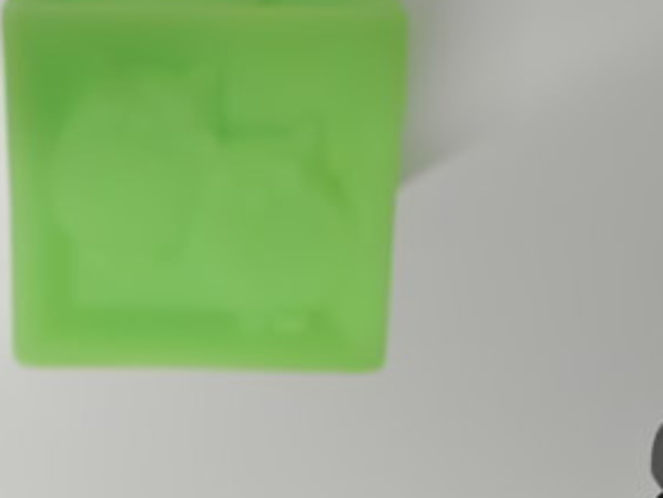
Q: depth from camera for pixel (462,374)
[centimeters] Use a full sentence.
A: The camera is separated from pixel (462,374) by 23.7 centimeters.
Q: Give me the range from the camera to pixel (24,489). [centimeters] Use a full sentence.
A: Pixel (24,489) has a depth from the camera of 23.8 centimeters.
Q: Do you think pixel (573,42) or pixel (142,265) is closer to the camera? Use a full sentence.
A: Weighing pixel (573,42) against pixel (142,265) for camera distance, the nearer is pixel (142,265).
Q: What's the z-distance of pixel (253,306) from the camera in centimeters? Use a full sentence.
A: In this image, the depth of pixel (253,306) is roughly 16.9 centimeters.
